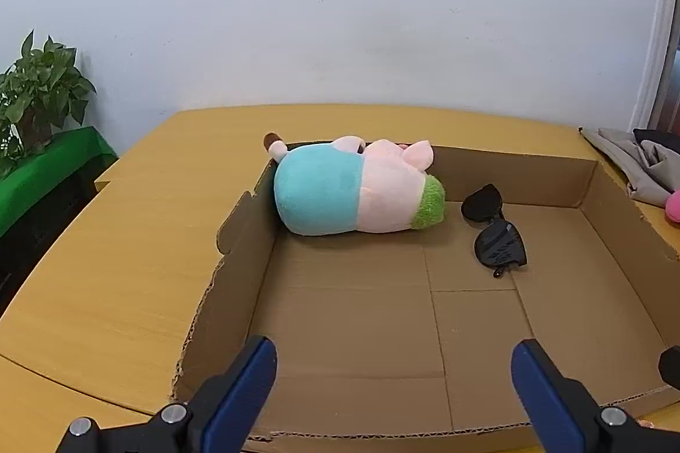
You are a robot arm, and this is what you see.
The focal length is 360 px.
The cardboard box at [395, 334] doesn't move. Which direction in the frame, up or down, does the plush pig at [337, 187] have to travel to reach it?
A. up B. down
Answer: B
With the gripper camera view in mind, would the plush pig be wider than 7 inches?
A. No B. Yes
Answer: A
